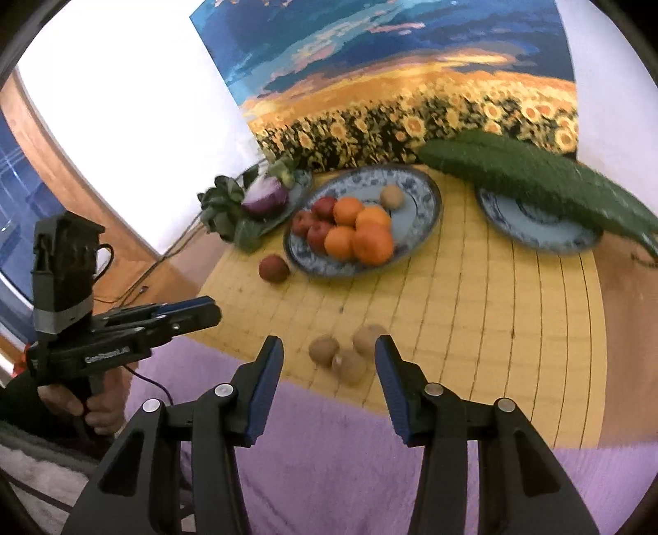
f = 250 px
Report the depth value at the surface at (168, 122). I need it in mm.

361 millimetres

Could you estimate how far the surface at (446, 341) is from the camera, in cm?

16.3 centimetres

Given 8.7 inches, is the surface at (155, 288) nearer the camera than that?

no

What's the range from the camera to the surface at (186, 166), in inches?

17.3 inches

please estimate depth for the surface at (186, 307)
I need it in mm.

173 millimetres

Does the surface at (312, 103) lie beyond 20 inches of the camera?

no

